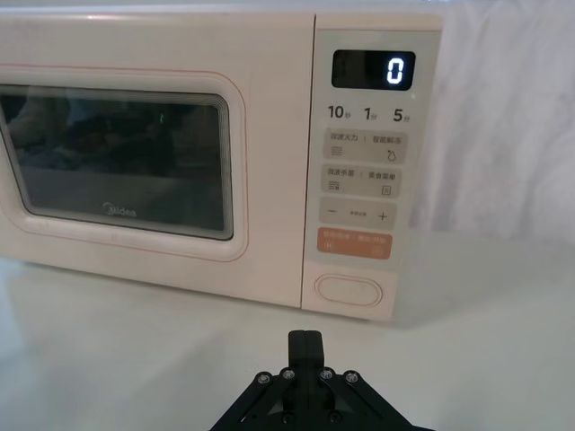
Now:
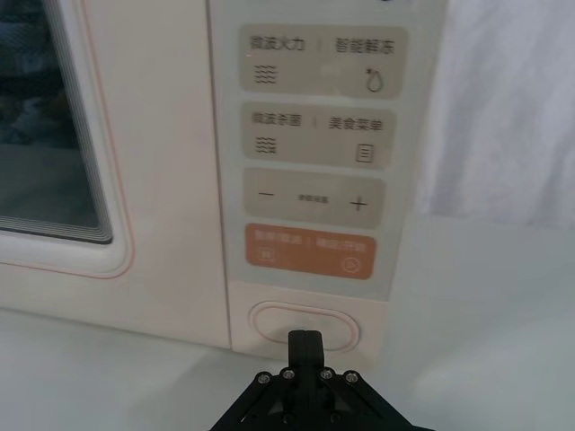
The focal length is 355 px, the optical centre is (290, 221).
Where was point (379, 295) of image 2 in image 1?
[393, 269]
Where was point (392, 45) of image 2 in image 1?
[400, 139]
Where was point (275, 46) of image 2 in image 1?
[342, 138]
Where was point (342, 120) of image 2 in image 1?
[375, 174]
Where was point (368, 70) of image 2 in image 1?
[388, 150]
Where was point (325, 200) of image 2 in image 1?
[365, 214]
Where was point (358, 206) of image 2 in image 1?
[382, 218]
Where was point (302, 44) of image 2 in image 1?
[356, 137]
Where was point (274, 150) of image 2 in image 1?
[338, 188]
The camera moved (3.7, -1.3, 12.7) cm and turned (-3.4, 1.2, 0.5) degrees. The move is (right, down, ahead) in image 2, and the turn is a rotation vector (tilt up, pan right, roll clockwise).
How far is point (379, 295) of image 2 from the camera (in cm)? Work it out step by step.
Same point in image 1: (393, 269)
Lens distortion: small
Corrected for the turn = (393, 269) rotated by (3.4, -1.2, -0.5) degrees = (385, 247)
Shift in y = 247 - 295 = -48 px
Pixels from centre = 247 - 221 = 26 px
Depth = (focal length · move down - pixels from centre · move ahead) / shift = (355 · (-1.3) - 26 · 12.7) / (-48) = (-461.5 - 330.2) / (-48) = -791.7 / (-48) = 16.5 cm
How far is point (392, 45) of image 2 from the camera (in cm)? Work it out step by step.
Same point in image 1: (400, 139)
Lens distortion: small
Corrected for the turn = (400, 139) rotated by (3.4, -1.2, -0.5) degrees = (393, 116)
Shift in y = 116 - 45 = 71 px
Pixels from centre = 116 - 221 = -105 px
Depth = (focal length · move down - pixels from centre · move ahead) / shift = (355 · (-1.3) - (-105) · 12.7) / 71 = (-461.5 - (-1333.5)) / 71 = 872 / 71 = 12.3 cm
